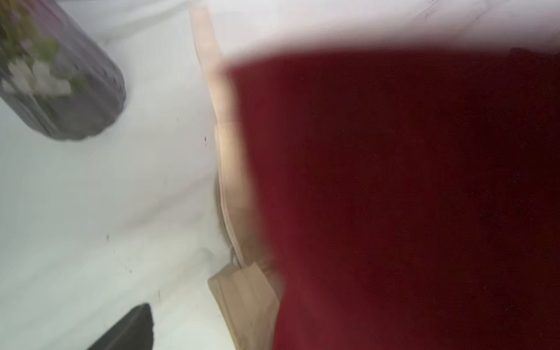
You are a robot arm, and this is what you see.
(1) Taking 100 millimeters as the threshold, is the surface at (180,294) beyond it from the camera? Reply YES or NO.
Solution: YES.
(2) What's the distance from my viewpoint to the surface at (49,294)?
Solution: Roughly 275 millimeters from the viewpoint.
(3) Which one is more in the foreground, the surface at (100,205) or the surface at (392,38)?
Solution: Closer: the surface at (100,205)
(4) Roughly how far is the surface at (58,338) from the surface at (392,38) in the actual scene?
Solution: Estimated: 468 millimeters.
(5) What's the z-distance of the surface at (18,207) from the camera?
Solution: Looks like 301 millimeters.
